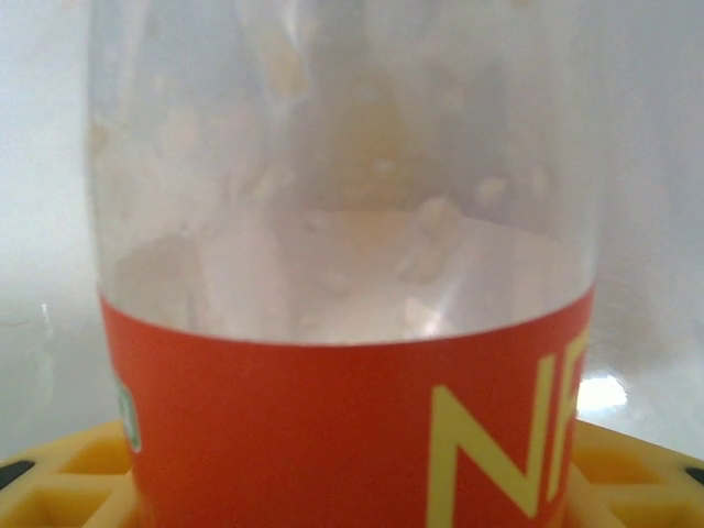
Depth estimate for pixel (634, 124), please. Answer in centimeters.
8.0
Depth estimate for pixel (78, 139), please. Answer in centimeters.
10.1
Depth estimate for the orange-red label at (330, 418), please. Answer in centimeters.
4.2
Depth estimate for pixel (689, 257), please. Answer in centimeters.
8.6
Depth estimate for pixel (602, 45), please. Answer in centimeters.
7.8
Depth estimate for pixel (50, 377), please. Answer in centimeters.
12.7
